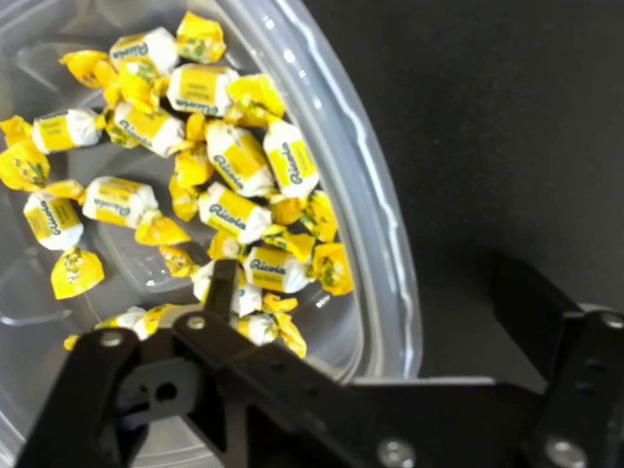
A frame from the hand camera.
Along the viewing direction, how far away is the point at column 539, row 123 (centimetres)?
around 16.6 centimetres

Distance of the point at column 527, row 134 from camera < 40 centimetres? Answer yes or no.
yes

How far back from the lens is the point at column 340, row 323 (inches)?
around 7.3 inches

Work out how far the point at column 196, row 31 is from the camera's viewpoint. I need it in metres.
around 0.159 metres

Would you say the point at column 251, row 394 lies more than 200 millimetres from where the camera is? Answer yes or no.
no

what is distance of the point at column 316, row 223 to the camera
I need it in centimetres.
around 17.0 centimetres

